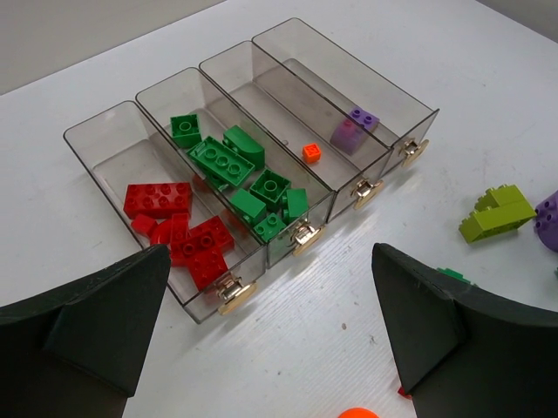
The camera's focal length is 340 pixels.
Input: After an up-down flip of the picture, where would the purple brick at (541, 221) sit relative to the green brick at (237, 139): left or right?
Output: Right.
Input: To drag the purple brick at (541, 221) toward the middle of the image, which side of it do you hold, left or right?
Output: Left.
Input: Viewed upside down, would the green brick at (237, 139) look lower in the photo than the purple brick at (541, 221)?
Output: Yes.
